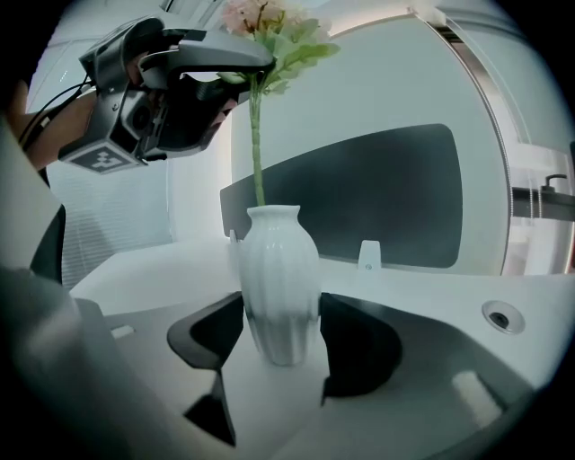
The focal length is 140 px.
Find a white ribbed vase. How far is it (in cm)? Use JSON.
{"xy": [279, 270], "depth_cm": 7.5}
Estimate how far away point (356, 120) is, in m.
0.336
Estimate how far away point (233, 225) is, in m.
0.563
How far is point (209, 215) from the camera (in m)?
0.784
